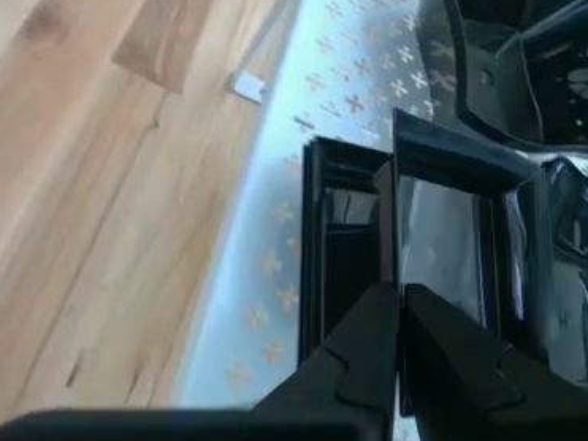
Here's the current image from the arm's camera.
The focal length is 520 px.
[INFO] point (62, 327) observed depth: 25.0cm
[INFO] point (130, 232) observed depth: 27.3cm
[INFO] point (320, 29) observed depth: 18.0cm
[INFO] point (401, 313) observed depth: 9.1cm
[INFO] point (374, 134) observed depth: 17.8cm
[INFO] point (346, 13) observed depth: 18.7cm
